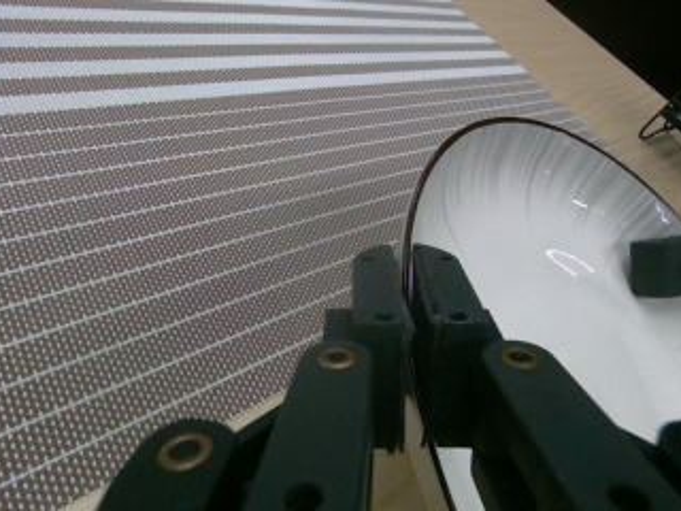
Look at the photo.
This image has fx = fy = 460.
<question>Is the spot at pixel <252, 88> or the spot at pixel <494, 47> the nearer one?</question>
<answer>The spot at pixel <252, 88> is nearer the lens.</answer>
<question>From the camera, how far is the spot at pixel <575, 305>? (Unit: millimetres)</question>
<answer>Maybe 181 millimeters.</answer>
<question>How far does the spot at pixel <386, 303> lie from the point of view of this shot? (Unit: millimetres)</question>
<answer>Approximately 85 millimeters.</answer>
